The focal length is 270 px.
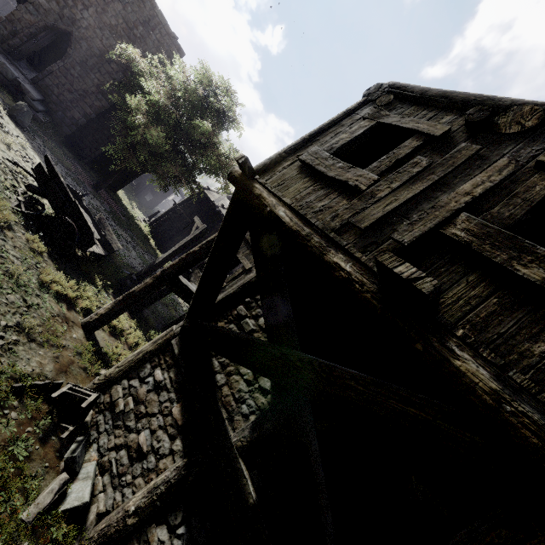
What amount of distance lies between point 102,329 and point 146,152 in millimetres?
10378

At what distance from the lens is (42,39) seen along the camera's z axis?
1750cm

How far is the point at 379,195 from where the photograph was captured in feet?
10.1

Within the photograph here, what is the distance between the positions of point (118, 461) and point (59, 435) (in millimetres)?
1116

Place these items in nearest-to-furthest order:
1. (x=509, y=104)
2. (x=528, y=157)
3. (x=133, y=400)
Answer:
(x=528, y=157) < (x=509, y=104) < (x=133, y=400)

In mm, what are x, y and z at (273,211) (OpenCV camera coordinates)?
(16, -771, 3449)

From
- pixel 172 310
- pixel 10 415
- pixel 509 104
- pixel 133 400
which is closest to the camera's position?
pixel 509 104

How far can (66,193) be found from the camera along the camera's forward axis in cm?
866

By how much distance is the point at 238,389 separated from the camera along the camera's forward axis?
4.62 m

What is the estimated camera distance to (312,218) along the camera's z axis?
3119mm

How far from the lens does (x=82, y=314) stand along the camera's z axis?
7566 mm

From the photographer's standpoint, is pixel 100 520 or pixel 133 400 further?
pixel 133 400

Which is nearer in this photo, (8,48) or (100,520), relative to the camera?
(100,520)

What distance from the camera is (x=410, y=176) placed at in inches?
123

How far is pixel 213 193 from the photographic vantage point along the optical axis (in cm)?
2625

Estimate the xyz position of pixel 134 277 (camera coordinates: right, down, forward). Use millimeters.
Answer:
(-5649, 191, 11125)

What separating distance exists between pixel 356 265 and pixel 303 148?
2591mm

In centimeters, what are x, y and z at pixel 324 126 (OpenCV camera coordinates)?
(83, -236, 440)

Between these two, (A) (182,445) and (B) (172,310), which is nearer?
(A) (182,445)

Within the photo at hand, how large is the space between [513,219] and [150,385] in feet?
19.4

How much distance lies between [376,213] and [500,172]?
1249 mm

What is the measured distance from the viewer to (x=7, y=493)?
11.2ft

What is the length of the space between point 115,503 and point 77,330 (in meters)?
4.25
